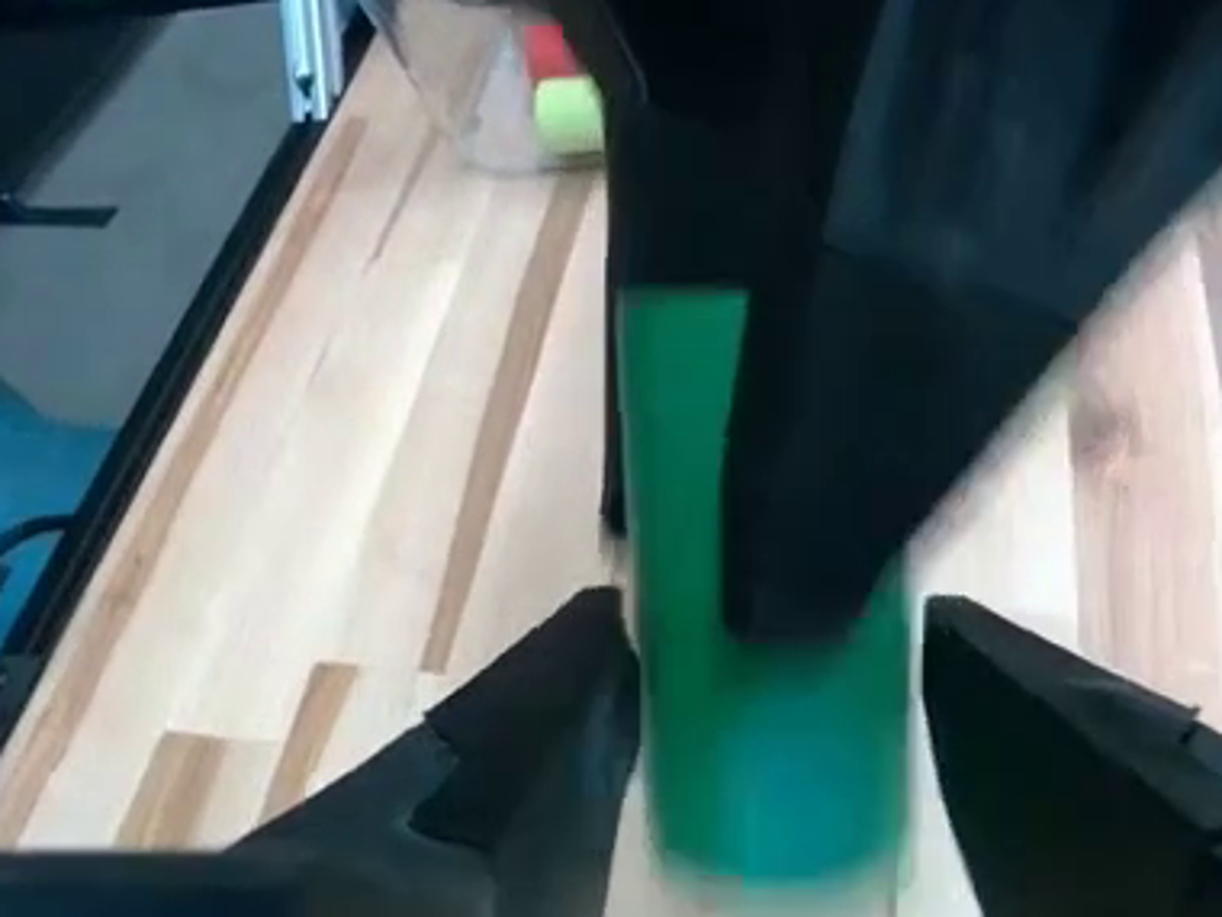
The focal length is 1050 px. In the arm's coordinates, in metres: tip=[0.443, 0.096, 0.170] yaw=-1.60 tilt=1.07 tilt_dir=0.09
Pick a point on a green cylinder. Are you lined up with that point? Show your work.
Green cylinder: at (776, 722)
Where the gripper would land, going straight down: (790, 637)
Gap right in the image: about -0.002 m
Gap up in the image: about -0.011 m
Image right, in the arm's axes = (cos(yaw), sin(yaw)) = (cos(-1.60), sin(-1.60)) = (-0.029, -1.000)
Image up, in the arm's axes = (-sin(yaw), cos(yaw)) = (1.000, -0.029)
Move = gap right * image right + gap up * image up = -0.002 * (-0.029, -1.000) + (-0.011) * (1.000, -0.029) = (-0.011, 0.002) m
Goal = tip + move = (0.443, 0.096) + (-0.011, 0.002) = (0.432, 0.098) m
Length of the move = sqrt((-0.011)^2 + 0.002^2) = 0.011 m
Lined up (within 0.02 m)? 0.011 < 0.02, so yes
